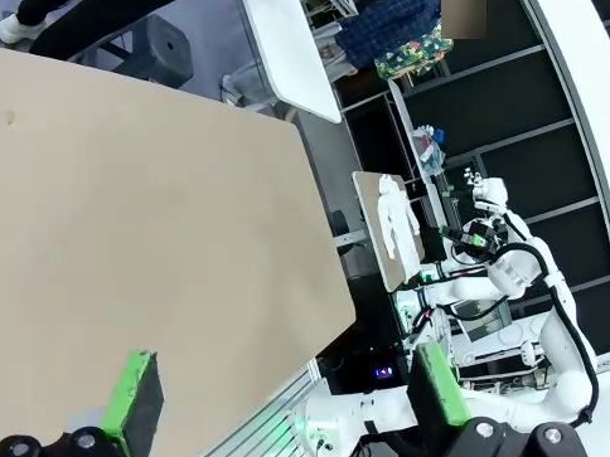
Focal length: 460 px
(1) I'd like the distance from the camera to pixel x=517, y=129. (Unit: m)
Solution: 3.98 m.
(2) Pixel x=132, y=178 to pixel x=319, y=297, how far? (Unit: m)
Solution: I get 0.60 m.
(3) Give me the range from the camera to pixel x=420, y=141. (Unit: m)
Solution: The camera is 4.19 m from pixel x=420, y=141.
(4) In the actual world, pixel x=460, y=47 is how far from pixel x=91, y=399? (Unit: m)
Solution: Approximately 4.43 m.
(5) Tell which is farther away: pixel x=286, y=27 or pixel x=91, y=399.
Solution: The farther one is pixel x=286, y=27.
